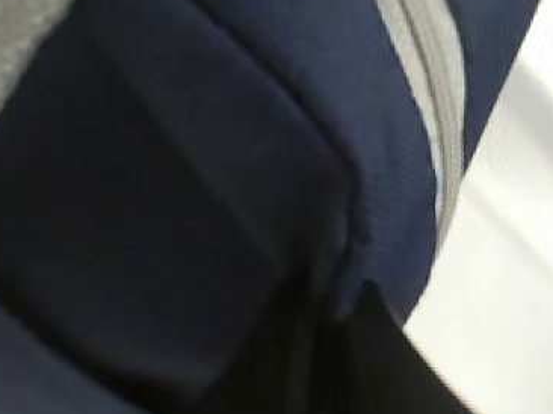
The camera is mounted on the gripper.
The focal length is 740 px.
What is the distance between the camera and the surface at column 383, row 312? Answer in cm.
10.6 cm.
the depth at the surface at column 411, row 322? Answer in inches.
14.5 in.
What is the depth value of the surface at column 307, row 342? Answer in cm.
9.7 cm.
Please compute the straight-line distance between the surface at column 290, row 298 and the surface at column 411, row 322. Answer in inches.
10.7 in.
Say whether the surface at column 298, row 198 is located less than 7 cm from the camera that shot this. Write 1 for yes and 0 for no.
0
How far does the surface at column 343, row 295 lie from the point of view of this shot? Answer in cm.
11.0 cm.
